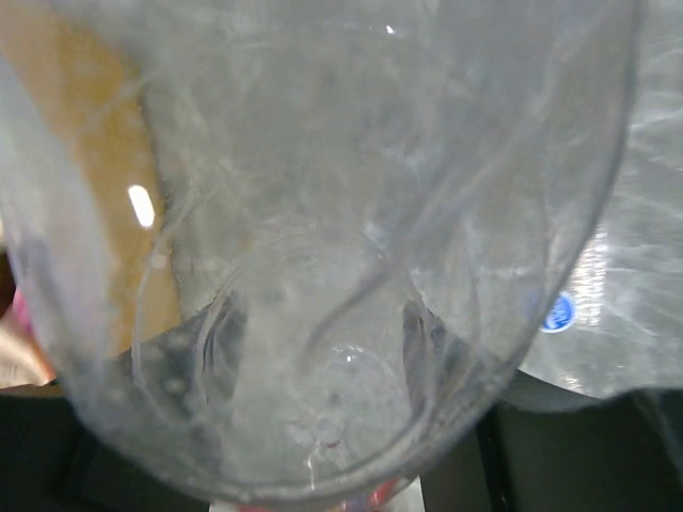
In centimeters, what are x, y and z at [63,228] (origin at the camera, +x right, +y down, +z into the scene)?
(-19.3, -2.1, 28.9)

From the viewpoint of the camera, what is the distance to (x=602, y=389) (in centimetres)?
27.4

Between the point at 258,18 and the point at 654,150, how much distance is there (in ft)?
0.895

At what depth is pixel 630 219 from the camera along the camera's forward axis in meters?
0.253

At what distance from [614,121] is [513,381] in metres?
0.236

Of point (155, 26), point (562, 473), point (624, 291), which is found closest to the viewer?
point (562, 473)

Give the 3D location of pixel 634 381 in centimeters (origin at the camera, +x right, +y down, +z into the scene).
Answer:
(19.1, 8.0, 26.8)

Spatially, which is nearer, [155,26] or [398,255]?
[398,255]

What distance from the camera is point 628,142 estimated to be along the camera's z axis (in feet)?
0.808

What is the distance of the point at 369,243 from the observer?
0.277 m

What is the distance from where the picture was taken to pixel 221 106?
1.045ft

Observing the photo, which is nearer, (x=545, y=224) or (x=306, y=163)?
(x=545, y=224)

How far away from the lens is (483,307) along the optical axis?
0.267 metres

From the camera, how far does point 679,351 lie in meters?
0.258

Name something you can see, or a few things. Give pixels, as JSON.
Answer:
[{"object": "clear bottle", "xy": [342, 266]}]

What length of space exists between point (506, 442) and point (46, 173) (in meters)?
0.337

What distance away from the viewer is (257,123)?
312 mm

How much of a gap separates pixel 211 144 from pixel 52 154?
109mm
